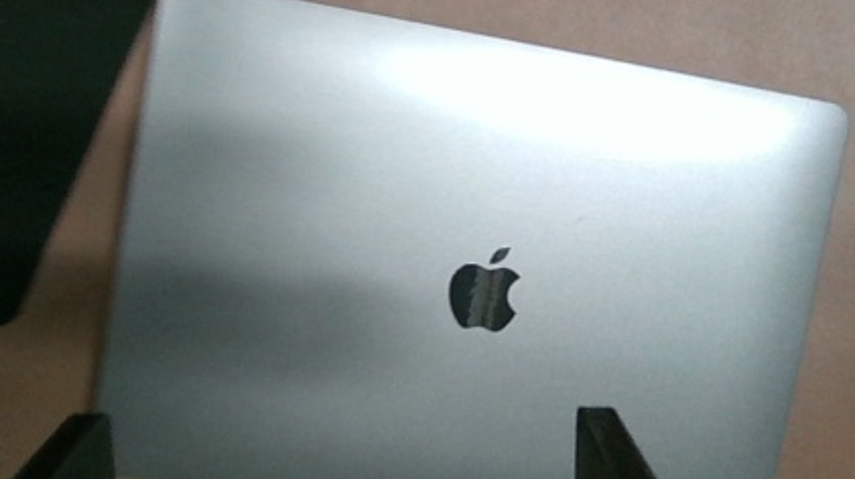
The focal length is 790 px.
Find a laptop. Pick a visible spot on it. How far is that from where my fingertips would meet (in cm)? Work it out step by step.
Where the fingertips would meet: at (349, 425), depth ≈ 16.4 cm
Laptop: at (413, 242), depth ≈ 33.8 cm
Forward = object depth - fingertip depth = 33.8 - 16.4 = 17.4 cm
Right of the fingertips ≈ 1.7 cm
Down from the fingertips ≈ -1.3 cm
Distance = √(forward² + right² + down²) = √(17.4² + 1.7² + (-1.3)²) = 17.5 cm
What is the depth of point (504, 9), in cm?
34.0
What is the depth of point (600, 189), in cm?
34.4
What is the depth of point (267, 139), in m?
0.329
